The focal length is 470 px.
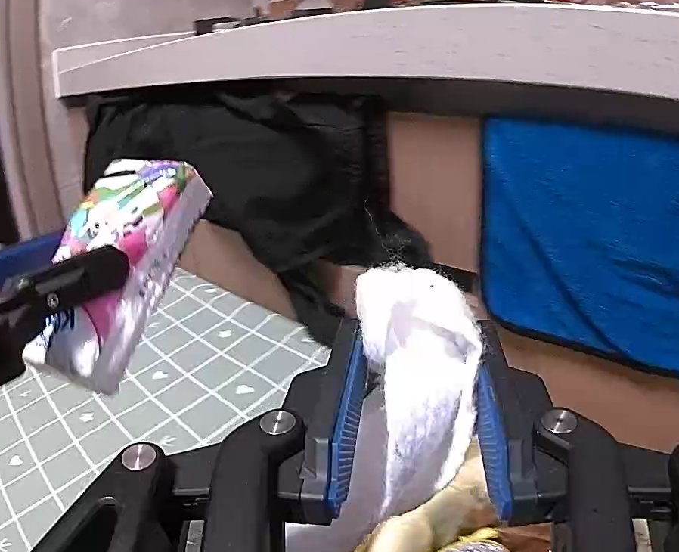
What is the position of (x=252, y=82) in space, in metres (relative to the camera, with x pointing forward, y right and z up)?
(0.447, -0.096, 0.196)

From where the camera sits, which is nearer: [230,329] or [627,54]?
[627,54]

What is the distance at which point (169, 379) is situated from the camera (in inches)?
18.61

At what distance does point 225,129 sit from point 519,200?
32.5 cm

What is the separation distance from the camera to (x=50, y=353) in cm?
15.7

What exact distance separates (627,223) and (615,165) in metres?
0.04

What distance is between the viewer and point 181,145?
54.2 cm

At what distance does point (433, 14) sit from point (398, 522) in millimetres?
361

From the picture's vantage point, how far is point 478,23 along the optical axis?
0.859 ft

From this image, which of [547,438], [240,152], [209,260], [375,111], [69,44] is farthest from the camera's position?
[69,44]

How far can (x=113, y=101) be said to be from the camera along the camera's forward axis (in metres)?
0.66

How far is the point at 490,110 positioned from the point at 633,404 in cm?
26.6

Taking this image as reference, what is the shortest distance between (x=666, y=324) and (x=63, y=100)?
3.655 feet

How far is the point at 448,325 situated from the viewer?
0.12m

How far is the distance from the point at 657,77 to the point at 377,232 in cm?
24.7

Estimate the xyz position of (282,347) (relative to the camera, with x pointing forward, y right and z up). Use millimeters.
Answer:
(512, -64, -80)

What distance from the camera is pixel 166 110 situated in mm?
562

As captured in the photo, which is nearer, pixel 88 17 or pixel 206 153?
pixel 206 153

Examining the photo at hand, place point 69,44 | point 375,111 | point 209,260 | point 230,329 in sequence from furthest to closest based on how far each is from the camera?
point 69,44
point 209,260
point 230,329
point 375,111

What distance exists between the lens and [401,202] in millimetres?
391

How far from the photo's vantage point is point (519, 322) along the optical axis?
0.35 metres

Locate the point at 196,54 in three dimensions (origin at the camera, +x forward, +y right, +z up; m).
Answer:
(0.461, -0.169, 0.239)

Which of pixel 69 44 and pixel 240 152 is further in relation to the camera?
pixel 69 44
